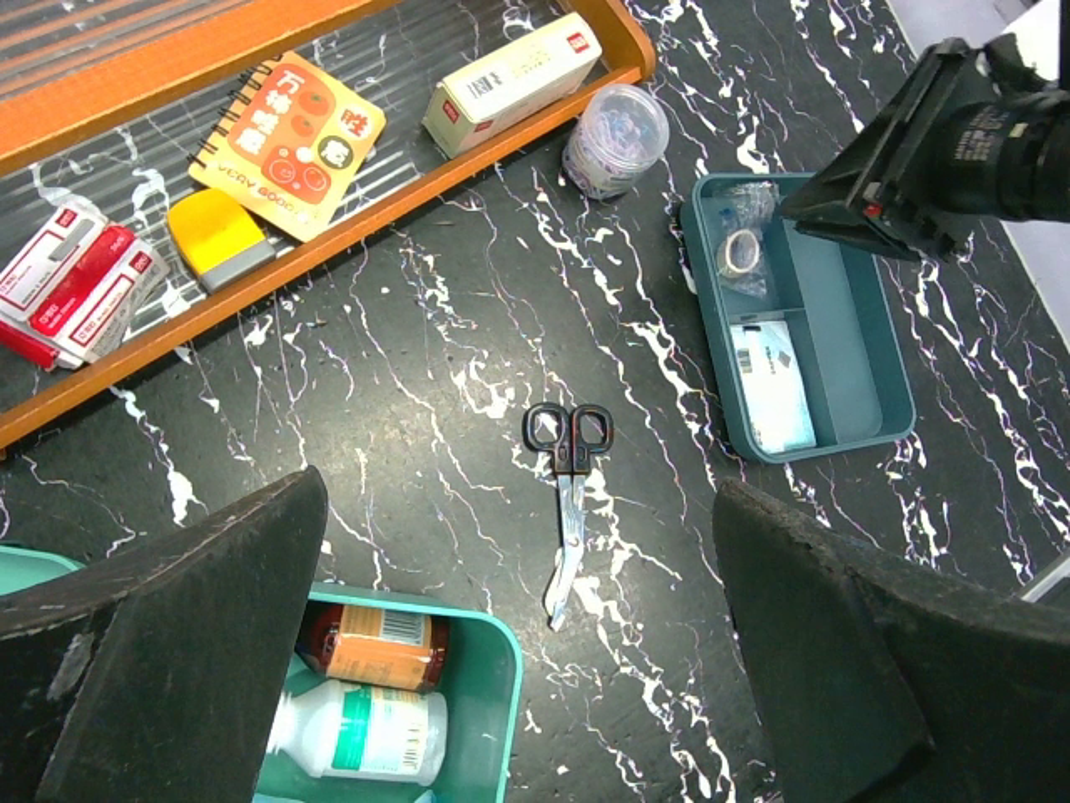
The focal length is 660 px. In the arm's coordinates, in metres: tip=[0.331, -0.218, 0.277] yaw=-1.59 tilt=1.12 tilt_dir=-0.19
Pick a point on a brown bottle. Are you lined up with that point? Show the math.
Brown bottle: pixel (351, 643)
Where the gripper would land, going straight down: (380, 528)
Error right in the picture: about -0.016 m
Error up in the picture: about -0.058 m
Picture right, in the arm's axes = (cos(yaw), sin(yaw)) = (cos(-1.59), sin(-1.59)) = (-0.019, -1.000)
Picture up, in the arm's axes = (-sin(yaw), cos(yaw)) = (1.000, -0.019)
Move = error right * picture right + error up * picture up = -0.016 * (-0.019, -1.000) + (-0.058) * (1.000, -0.019) = (-0.058, 0.017) m
Goal = tip + move = (0.331, -0.218) + (-0.058, 0.017) = (0.273, -0.201) m
Length of the move = sqrt((-0.058)^2 + 0.017^2) = 0.060 m
Lined up (within 0.02 m)? 0.060 >= 0.02, so no
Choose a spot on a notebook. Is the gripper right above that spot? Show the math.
Notebook: pixel (288, 146)
Where the gripper would land, going straight down: (380, 528)
Error right in the picture: about -0.070 m
Error up in the picture: about 0.226 m
Picture right, in the arm's axes = (cos(yaw), sin(yaw)) = (cos(-1.59), sin(-1.59)) = (-0.019, -1.000)
Picture up, in the arm's axes = (-sin(yaw), cos(yaw)) = (1.000, -0.019)
Move = error right * picture right + error up * picture up = -0.070 * (-0.019, -1.000) + 0.226 * (1.000, -0.019) = (0.227, 0.066) m
Goal = tip + move = (0.331, -0.218) + (0.227, 0.066) = (0.558, -0.152) m
Length of the move = sqrt(0.227^2 + 0.066^2) = 0.236 m
Lined up (within 0.02 m)? 0.236 >= 0.02, so no
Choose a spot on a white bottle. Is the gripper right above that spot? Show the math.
White bottle: pixel (343, 728)
Where the gripper would land, going straight down: (380, 528)
Error right in the picture: about -0.018 m
Error up in the picture: about -0.099 m
Picture right, in the arm's axes = (cos(yaw), sin(yaw)) = (cos(-1.59), sin(-1.59)) = (-0.019, -1.000)
Picture up, in the arm's axes = (-sin(yaw), cos(yaw)) = (1.000, -0.019)
Move = error right * picture right + error up * picture up = -0.018 * (-0.019, -1.000) + (-0.099) * (1.000, -0.019) = (-0.099, 0.020) m
Goal = tip + move = (0.331, -0.218) + (-0.099, 0.020) = (0.232, -0.198) m
Length of the move = sqrt((-0.099)^2 + 0.020^2) = 0.101 m
Lined up (within 0.02 m)? 0.101 >= 0.02, so no
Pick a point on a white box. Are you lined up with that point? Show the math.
White box: pixel (519, 79)
Where the gripper would land, going straight down: (380, 528)
Error right in the picture: about 0.063 m
Error up in the picture: about 0.274 m
Picture right, in the arm's axes = (cos(yaw), sin(yaw)) = (cos(-1.59), sin(-1.59)) = (-0.019, -1.000)
Picture up, in the arm's axes = (-sin(yaw), cos(yaw)) = (1.000, -0.019)
Move = error right * picture right + error up * picture up = 0.063 * (-0.019, -1.000) + 0.274 * (1.000, -0.019) = (0.273, -0.068) m
Goal = tip + move = (0.331, -0.218) + (0.273, -0.068) = (0.604, -0.286) m
Length of the move = sqrt(0.273^2 + (-0.068)^2) = 0.281 m
Lined up (within 0.02 m)? 0.281 >= 0.02, so no
